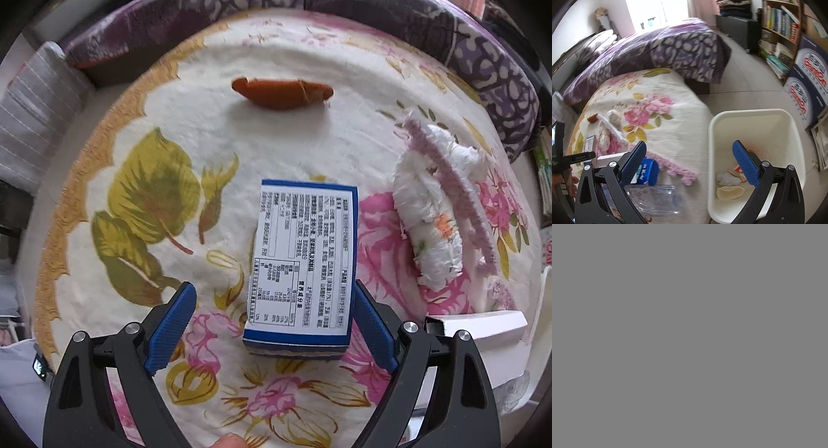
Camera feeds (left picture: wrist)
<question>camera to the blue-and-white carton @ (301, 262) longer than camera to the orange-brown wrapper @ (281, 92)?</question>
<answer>No.</answer>
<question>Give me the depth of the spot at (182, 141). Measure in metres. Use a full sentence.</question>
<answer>In camera coordinates, the spot at (182, 141) has a depth of 0.152 m.</answer>
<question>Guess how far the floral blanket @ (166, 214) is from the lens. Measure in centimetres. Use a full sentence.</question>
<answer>The floral blanket @ (166, 214) appears at a camera distance of 13.9 cm.</answer>
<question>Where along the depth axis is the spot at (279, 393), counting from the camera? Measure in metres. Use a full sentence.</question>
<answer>The estimated depth of the spot at (279, 393) from the camera is 0.106 m.</answer>
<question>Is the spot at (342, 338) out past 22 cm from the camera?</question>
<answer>No.</answer>
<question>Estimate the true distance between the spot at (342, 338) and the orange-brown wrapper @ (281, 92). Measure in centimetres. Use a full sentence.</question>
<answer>The orange-brown wrapper @ (281, 92) lies at a distance from the spot at (342, 338) of about 16.8 cm.</answer>
